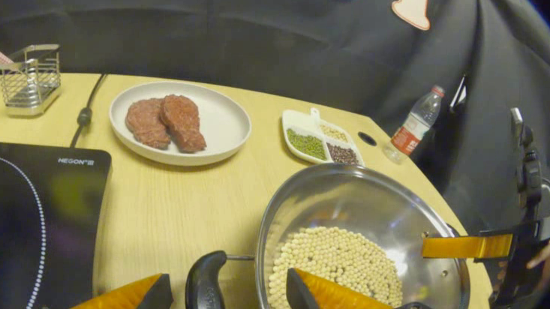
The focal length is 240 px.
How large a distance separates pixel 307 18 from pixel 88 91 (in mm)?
546

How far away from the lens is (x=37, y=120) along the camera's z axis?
0.746 ft

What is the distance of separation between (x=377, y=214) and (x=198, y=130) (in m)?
0.277

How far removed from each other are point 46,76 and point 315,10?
62.0 cm

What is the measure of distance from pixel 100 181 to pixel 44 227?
2.70 inches

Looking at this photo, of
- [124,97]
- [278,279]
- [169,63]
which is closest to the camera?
[278,279]

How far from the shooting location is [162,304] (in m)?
0.108

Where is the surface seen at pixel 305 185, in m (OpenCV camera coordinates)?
(0.031, 0.035, 0.237)

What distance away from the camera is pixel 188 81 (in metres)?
0.535

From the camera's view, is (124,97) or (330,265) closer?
(330,265)

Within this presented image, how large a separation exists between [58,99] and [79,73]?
0.453 ft

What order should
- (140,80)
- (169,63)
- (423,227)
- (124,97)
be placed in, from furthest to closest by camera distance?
(169,63), (140,80), (124,97), (423,227)

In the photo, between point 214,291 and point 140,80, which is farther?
point 140,80

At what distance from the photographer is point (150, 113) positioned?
31.5 cm

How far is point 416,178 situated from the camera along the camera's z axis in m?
0.551

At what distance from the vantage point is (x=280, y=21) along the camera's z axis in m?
0.511

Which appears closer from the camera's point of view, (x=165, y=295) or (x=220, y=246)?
(x=165, y=295)

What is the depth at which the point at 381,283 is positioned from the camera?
22.4 cm

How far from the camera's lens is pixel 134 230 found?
18.5 centimetres

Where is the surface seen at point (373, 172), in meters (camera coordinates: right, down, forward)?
(0.124, 0.025, 0.282)

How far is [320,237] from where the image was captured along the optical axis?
0.838 feet

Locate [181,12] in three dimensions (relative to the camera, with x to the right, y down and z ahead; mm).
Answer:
(-187, -358, 409)

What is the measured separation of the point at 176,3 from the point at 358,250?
600mm
